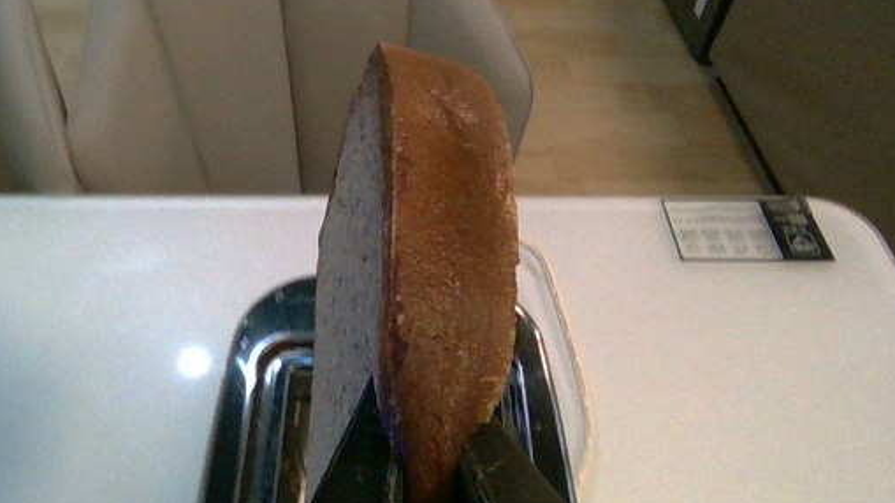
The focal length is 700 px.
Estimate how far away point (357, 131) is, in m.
0.121
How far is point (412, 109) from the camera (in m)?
0.100
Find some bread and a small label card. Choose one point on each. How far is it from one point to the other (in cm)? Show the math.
Bread: at (417, 255), depth ~ 8.7 cm
Small label card: at (734, 229), depth ~ 61.8 cm
Difference in the image plane ~ 32.5 cm
Depth difference = 61.8 - 8.7 = 53.1 cm
Total distance = sqrt(difference in the image plane**2 + depth difference**2) = sqrt(32.5**2 + 53.1**2) = 62.3 cm
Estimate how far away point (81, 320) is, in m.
0.570
